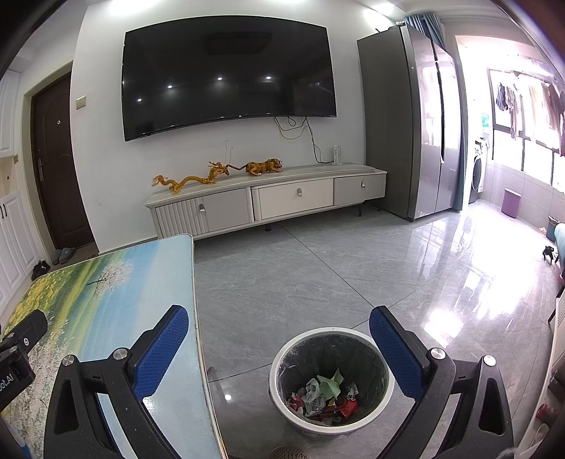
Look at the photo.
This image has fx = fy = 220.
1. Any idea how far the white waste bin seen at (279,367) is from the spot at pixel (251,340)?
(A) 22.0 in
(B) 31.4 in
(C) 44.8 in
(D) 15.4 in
(D)
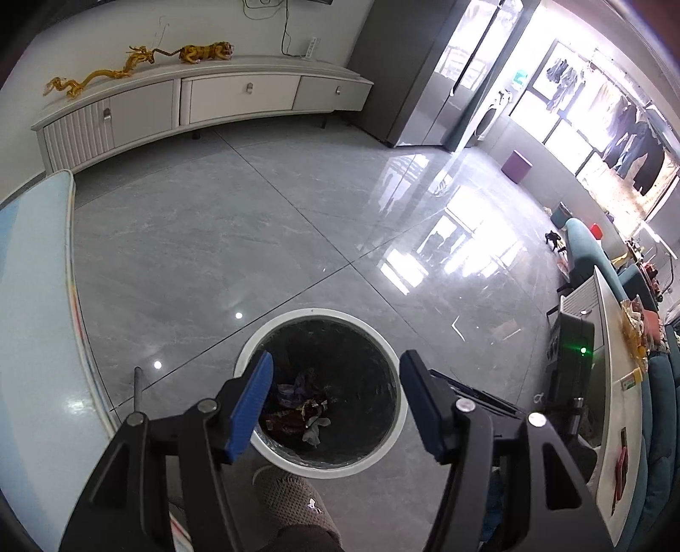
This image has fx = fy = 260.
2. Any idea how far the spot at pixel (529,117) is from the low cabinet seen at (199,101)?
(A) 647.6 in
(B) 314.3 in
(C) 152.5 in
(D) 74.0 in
(C)
